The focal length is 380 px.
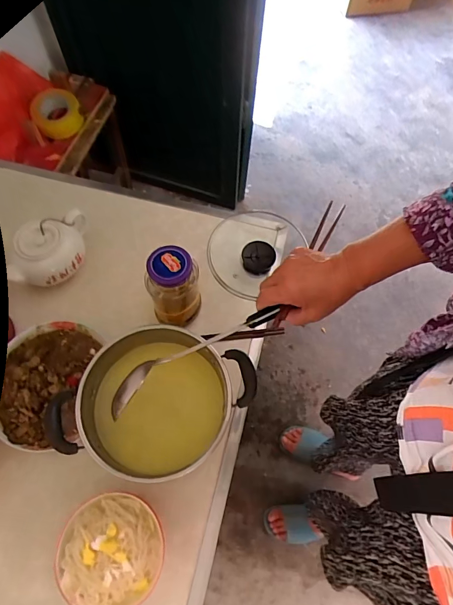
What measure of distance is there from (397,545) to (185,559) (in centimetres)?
31.8

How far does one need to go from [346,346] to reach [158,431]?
856mm

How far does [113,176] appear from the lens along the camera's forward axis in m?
1.51

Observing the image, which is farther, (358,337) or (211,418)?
(358,337)

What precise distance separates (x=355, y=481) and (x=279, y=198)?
1.07 metres

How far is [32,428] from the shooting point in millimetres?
629

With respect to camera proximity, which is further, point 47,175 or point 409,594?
point 47,175

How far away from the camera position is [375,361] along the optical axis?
124.0 centimetres

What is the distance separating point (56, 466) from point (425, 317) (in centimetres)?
119.3

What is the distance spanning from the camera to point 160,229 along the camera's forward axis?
89.7cm

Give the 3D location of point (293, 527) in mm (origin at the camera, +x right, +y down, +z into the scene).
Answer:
(181, 609, 1024)

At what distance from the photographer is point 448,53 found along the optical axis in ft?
6.01

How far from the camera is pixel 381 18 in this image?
203.0cm

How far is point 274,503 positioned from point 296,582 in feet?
0.62

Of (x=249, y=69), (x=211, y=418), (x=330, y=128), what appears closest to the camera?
(x=211, y=418)

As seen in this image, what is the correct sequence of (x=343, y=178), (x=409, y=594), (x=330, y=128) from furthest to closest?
(x=330, y=128) → (x=343, y=178) → (x=409, y=594)

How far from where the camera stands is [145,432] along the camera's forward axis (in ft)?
1.91

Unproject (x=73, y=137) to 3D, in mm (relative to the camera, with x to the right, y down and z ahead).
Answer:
(-441, -475, 1076)

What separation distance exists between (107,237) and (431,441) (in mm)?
718

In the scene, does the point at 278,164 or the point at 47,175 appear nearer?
the point at 47,175

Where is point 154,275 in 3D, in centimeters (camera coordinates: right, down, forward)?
(-11.4, -4.2, 59.4)

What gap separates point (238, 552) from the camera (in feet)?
3.33

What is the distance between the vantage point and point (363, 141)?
171.8 cm
